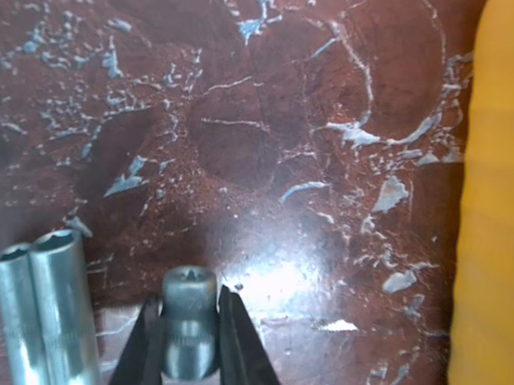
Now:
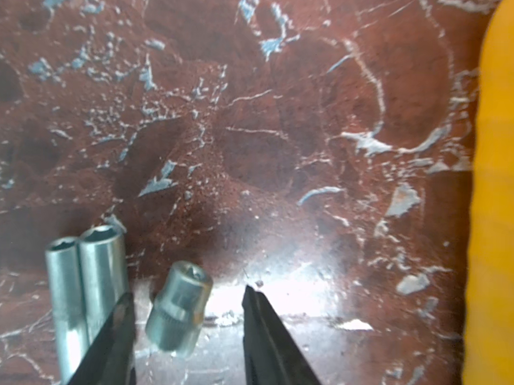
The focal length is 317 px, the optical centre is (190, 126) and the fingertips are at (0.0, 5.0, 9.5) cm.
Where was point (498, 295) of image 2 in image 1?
[487, 292]
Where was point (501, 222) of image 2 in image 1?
[492, 218]
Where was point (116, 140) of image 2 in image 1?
[77, 134]
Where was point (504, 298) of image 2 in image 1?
[493, 296]
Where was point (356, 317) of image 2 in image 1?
[340, 318]
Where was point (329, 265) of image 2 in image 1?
[313, 264]
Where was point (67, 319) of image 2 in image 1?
[19, 336]
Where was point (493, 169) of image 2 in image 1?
[484, 162]
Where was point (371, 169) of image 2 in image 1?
[358, 162]
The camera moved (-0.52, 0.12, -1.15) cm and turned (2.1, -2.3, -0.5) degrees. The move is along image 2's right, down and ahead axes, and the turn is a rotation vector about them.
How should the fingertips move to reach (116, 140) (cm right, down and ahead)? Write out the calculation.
Match in image 1: (77, 134)
Lens distortion: small
Without the rotation = (77, 134) rotated by (-2.1, 2.3, 0.5) degrees = (91, 145)
Parallax in x = 91 - 116 = -25 px
Pixels from centre = 91 - 190 = -99 px
Depth = (focal length * move right - pixels from centre * move ahead) / parallax = (317 * (-0.52) - (-99) * (-1.15)) / (-25) = (-164.84 - 113.85) / (-25) = -278.69 / (-25) = 11.1 cm
Right of the camera = (x - centre x) * depth / focal length = (116 - 190) * 11.1 / 317 = -2.6 cm
Down from the camera = (y - centre y) * depth / focal length = (140 - 126) * 11.1 / 317 = 0.5 cm
From the fingertips = (right, down, depth) - fingertips = (-2.6, 0.5, 11.1) - (0.0, 5.0, 9.5) = (-2.6, -4.5, 1.6) cm
Between the fingers? no
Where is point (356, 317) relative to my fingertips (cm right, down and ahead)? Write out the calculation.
Match in image 1: (340, 318)
Lens distortion: small
Without the rotation = (340, 318) rotated by (-2.1, 2.3, 0.5) degrees = (358, 340)
Parallax in y = 340 - 317 = 23 px
Pixels from centre = 340 - 126 = 214 px
Depth = (focal length * move down - pixels from centre * move ahead) / parallax = (317 * 0.12 - 214 * (-1.15)) / 23 = (38.04 - (-246.1)) / 23 = 284.14 / 23 = 12.4 cm
Right of the camera ≈ 6.5 cm
Down from the camera ≈ 7.1 cm
From the fingertips = (right, down, depth) - fingertips = (6.5, 7.1, 12.4) - (0.0, 5.0, 9.5) = (6.5, 2.1, 2.9) cm
Between the fingers? no
